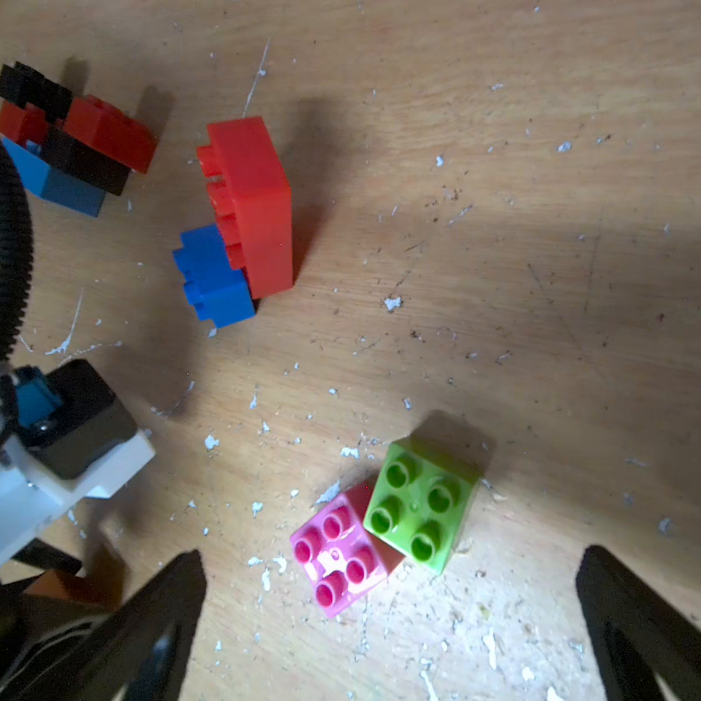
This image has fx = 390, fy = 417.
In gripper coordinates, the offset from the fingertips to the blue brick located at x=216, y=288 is 6.9 cm to the left, 3.5 cm up and 9.4 cm forward.
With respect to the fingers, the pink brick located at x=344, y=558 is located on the left.
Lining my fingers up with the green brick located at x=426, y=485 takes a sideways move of 1.5 cm to the right.
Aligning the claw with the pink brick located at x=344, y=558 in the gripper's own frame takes 1.3 cm to the left and 4.1 cm down.
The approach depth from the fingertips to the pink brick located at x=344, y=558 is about 3.4 cm.
